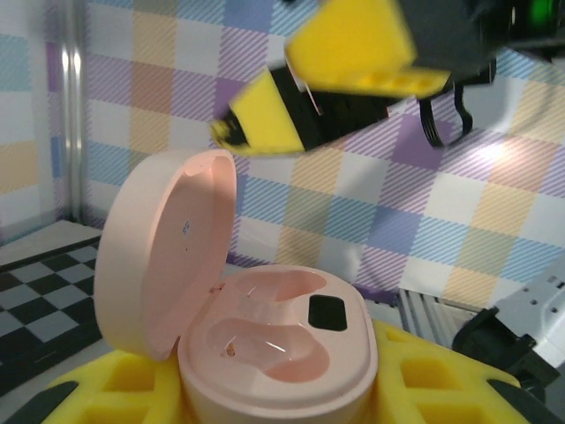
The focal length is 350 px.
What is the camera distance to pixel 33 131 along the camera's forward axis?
0.65 meters

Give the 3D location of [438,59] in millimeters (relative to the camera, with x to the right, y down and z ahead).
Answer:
(53, -51, 114)

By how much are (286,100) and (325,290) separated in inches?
6.73

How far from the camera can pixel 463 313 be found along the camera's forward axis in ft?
2.20

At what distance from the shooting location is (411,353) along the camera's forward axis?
6.9cm

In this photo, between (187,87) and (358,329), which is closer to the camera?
(358,329)

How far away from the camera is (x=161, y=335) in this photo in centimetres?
6.3

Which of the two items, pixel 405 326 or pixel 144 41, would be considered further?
pixel 144 41

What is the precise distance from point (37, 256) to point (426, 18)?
59.5 cm

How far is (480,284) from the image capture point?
688 millimetres

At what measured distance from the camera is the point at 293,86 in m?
0.23

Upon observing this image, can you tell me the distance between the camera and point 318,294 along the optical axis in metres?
0.08

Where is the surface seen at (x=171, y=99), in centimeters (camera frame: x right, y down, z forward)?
(-21.0, -22.6, 68.5)

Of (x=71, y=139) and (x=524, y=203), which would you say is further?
(x=71, y=139)

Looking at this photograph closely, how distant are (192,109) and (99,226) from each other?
366 millimetres

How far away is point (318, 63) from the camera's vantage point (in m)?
0.11

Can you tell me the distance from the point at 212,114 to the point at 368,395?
0.68 meters

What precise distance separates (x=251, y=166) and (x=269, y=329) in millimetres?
644

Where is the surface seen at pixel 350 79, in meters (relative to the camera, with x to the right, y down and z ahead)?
(0.025, -0.046, 0.119)

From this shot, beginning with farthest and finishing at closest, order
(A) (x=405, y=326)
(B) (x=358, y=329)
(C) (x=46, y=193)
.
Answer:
(C) (x=46, y=193)
(A) (x=405, y=326)
(B) (x=358, y=329)

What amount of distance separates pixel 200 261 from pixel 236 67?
62.5cm

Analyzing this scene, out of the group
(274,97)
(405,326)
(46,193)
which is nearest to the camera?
(274,97)

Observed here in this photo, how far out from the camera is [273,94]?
0.735ft
